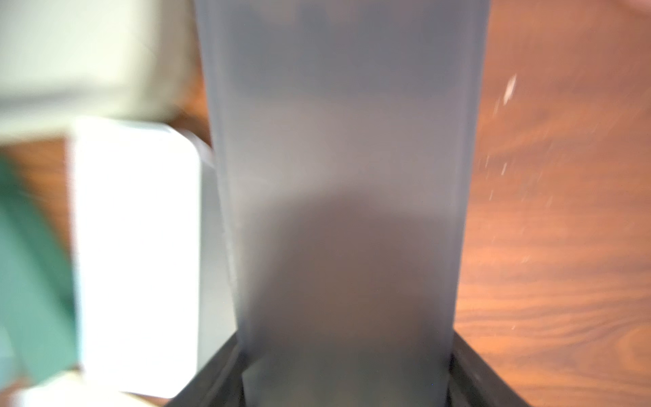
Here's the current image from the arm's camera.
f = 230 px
The camera sees the point at (545,131) at a depth of 18 cm.
Weighing the point at (551,234) against the point at (262,372) for camera distance, the nearer is the point at (262,372).
The point at (214,323) appears at a camera distance of 19 cm.
The camera is separated from the point at (119,190) by 18 cm.
The distance of the point at (513,264) from the point at (484,190) is about 6 cm.
The segment joining the point at (545,131) and the point at (214,323) has a length of 30 cm.
